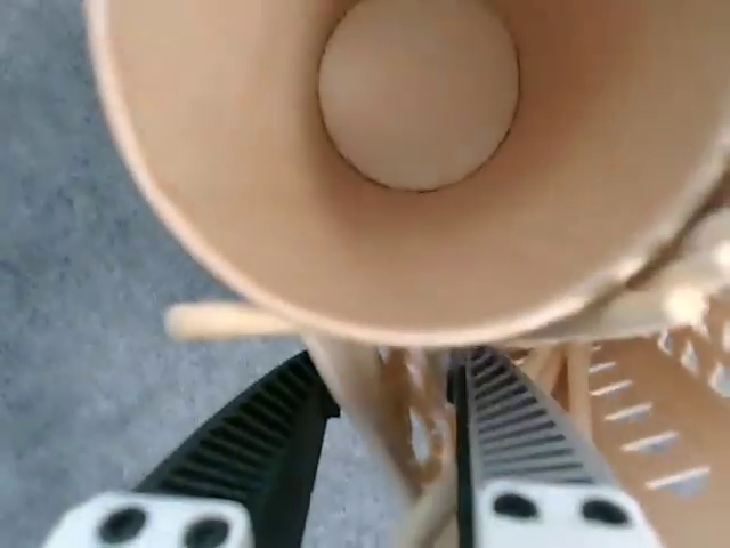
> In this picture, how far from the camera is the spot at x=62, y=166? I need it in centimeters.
about 21.9 cm
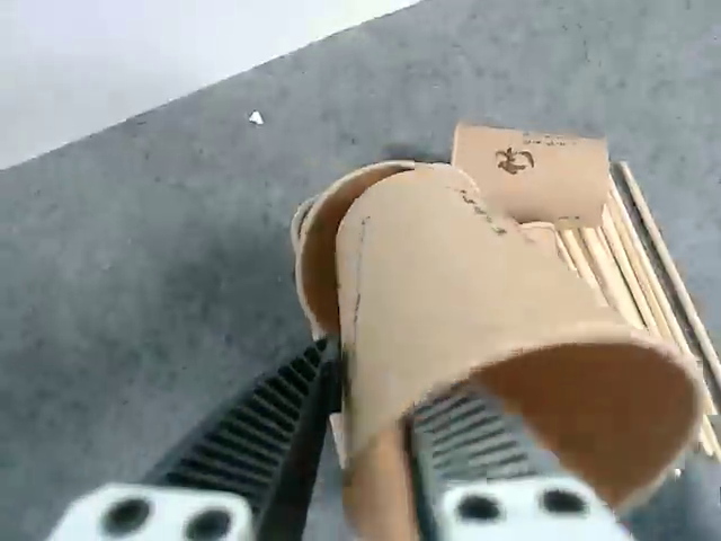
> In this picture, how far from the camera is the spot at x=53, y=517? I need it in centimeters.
about 31.7 cm
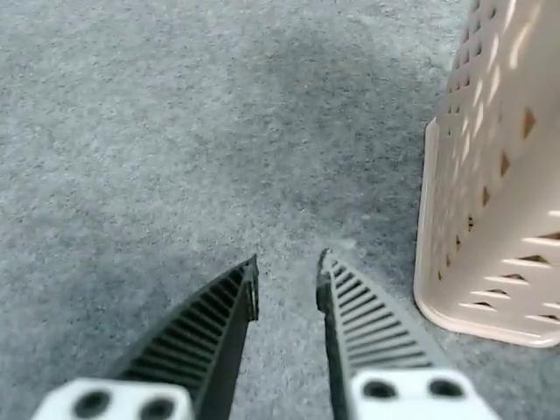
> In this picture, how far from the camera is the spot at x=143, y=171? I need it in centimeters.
about 25.9 cm
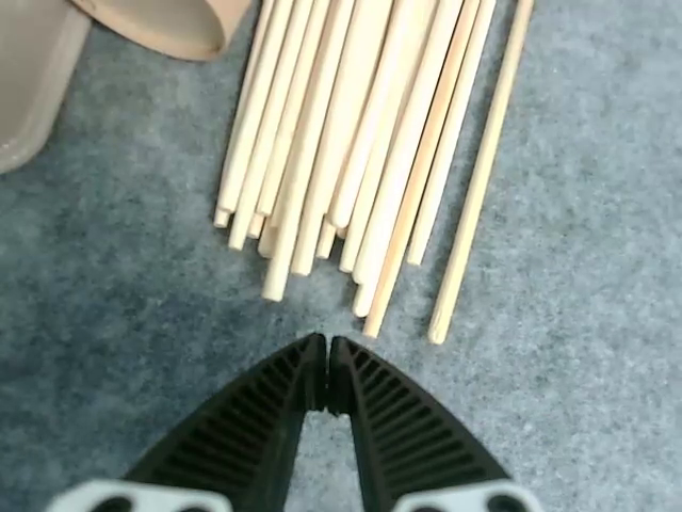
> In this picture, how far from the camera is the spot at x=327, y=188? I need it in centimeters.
about 14.4 cm
